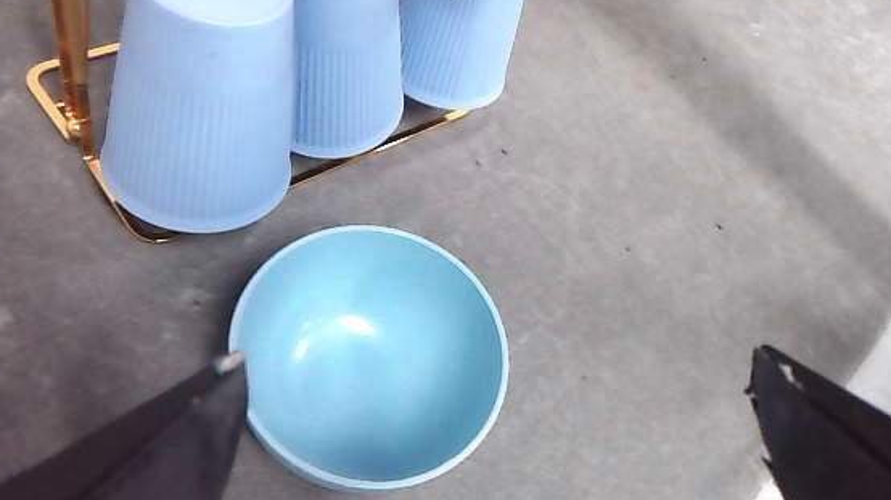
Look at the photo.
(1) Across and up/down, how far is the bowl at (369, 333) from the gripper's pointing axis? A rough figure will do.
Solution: 0.07 m left and 0.12 m down
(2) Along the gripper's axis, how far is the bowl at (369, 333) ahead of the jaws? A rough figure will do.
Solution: ~0.21 m
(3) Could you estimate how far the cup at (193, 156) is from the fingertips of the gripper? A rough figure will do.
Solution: ~0.22 m
